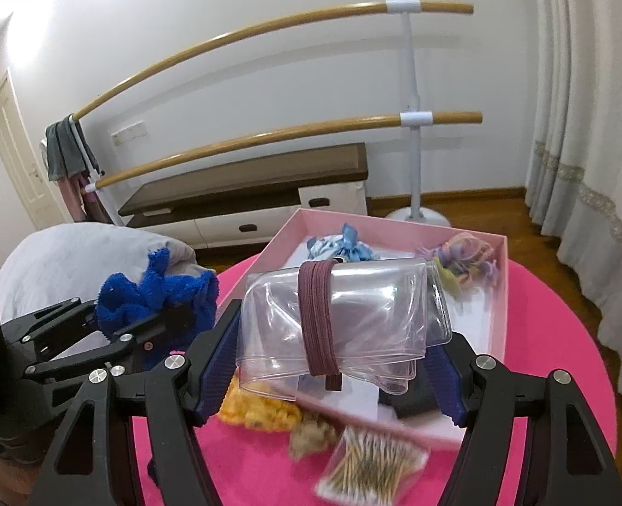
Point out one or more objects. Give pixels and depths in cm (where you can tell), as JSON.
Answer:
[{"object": "pale blue scrunchie", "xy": [341, 246], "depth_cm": 30.7}, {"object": "folded clear plastic pouch", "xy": [359, 318]}, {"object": "maroon elastic band", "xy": [318, 318]}]

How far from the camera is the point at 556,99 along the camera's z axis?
74.4 cm

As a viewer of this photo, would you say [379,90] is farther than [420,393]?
Yes

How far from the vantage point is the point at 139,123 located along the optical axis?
59.29 inches

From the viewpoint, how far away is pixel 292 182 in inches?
50.42

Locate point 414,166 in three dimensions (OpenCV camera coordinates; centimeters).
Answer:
(45.4, -37.8, 115.4)

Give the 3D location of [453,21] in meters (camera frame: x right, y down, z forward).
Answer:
(0.655, -1.082, 0.884)

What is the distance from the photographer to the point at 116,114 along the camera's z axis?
1.475 metres

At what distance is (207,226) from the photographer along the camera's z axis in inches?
57.23

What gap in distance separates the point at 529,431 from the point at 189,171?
1.962 m

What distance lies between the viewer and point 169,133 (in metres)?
1.529

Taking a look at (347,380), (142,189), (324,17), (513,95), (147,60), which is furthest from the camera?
(142,189)

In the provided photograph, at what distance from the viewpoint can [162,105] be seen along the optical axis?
55.68 inches

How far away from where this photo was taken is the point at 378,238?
376 mm

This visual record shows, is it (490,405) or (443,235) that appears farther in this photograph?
(443,235)

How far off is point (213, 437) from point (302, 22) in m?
1.231

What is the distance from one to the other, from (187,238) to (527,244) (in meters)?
1.842

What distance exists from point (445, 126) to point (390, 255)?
4.066 feet
